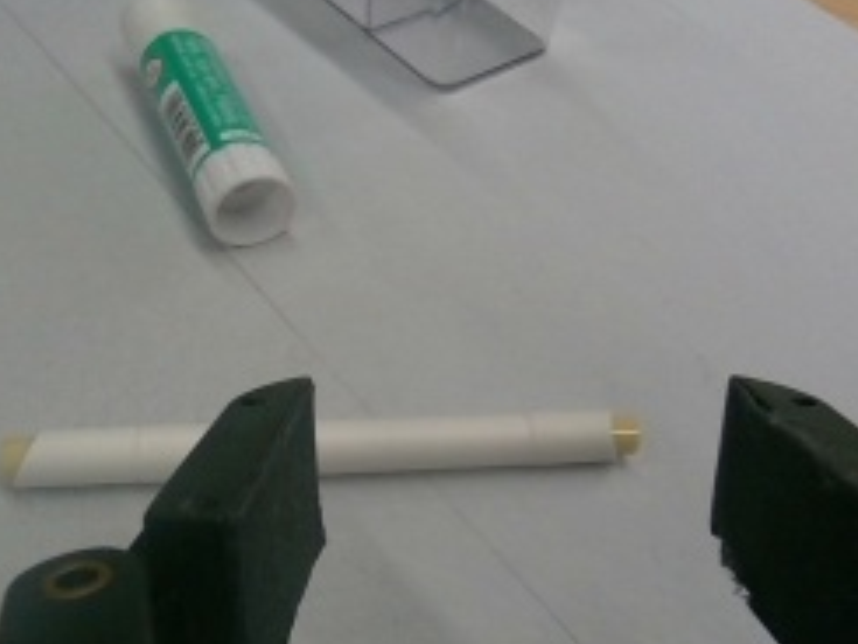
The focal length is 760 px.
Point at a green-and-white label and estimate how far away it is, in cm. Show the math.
Location: (197, 92)
Opposite edges: (166, 135), (242, 99)
Apparent span = sqrt((242 - 166)**2 + (135 - 99)**2) = 84 px
Real span ~ 2.4 cm
Depth = focal length * real span / apparent span = 760 * 2.4 / 84 = 21.7 cm
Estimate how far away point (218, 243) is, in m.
0.22
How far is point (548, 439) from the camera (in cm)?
18.4
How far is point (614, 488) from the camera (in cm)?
19.1
